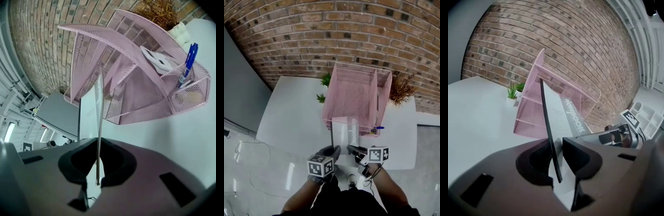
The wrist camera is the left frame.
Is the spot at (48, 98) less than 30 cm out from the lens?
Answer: no
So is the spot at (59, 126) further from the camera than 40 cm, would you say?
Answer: yes
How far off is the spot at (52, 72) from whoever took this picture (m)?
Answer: 0.565 m
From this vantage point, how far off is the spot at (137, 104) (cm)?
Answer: 16.3 cm
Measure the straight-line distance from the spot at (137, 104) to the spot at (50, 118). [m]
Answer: 0.970 m
